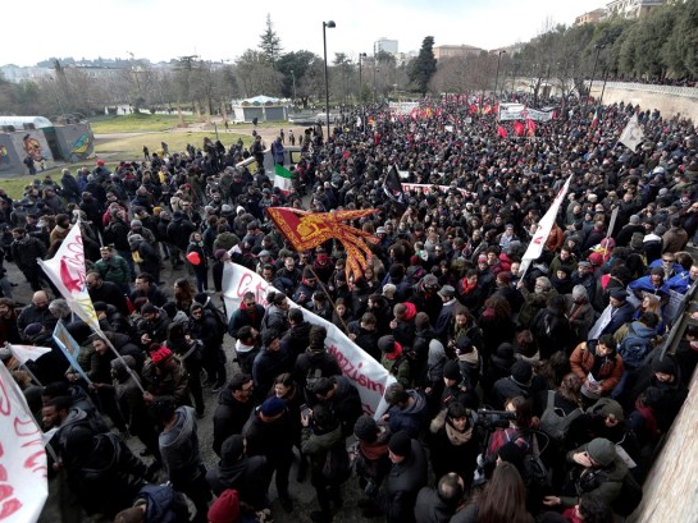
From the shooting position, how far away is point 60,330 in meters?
4.81

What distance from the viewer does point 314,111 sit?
56073 mm

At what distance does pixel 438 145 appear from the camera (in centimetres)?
2327

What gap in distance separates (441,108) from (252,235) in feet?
143

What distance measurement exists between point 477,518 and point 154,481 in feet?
12.9

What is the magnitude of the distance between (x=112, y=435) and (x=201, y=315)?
6.83 ft

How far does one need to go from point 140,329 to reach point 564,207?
11150 mm

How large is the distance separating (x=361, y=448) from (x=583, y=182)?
12.4 m

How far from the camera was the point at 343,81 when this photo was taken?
62.6 meters

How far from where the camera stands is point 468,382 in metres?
4.34

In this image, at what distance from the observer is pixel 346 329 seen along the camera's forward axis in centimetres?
575

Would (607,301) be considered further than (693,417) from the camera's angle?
Yes

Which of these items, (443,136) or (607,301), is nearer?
(607,301)

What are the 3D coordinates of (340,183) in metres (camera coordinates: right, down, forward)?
(-0.32, -2.74, 14.59)

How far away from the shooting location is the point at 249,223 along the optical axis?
375 inches

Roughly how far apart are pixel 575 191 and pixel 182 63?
7288 centimetres

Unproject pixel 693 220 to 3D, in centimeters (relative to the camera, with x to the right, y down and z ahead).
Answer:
(697, -83, 851)

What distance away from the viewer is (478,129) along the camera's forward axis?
99.6ft

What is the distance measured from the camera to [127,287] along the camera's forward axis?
8016 mm

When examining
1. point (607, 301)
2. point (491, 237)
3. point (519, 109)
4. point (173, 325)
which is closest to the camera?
point (173, 325)

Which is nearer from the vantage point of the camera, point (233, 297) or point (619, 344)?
point (619, 344)

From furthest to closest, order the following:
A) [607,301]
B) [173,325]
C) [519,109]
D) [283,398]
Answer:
[519,109], [607,301], [173,325], [283,398]

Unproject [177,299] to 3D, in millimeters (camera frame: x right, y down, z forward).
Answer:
(-2659, 594, 6417)
